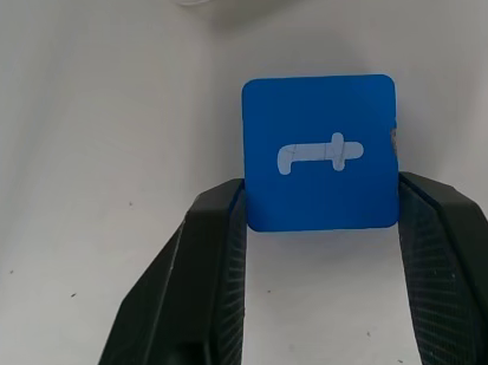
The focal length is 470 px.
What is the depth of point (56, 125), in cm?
11.0
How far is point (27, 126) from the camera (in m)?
0.110
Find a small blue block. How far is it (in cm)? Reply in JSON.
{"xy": [321, 171], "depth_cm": 9.3}
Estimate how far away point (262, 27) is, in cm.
10.9
